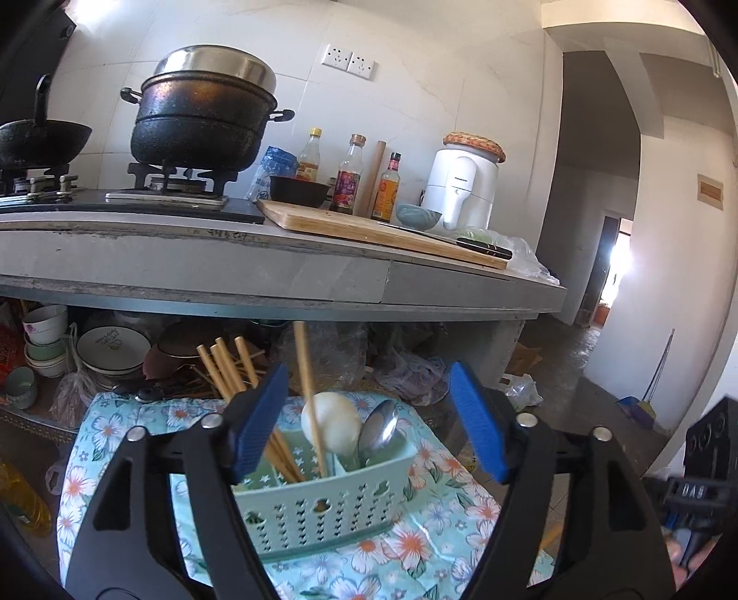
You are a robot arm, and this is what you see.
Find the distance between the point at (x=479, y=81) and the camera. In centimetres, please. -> Around 92.3 centimetres.
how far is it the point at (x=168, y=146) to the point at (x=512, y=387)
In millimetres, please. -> ~1128 millimetres
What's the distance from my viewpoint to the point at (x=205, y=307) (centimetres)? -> Roughly 29.8 centimetres.
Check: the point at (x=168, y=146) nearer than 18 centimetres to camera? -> nope
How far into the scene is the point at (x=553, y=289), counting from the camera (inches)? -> Depth: 24.1 inches.
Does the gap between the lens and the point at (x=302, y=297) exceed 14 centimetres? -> yep
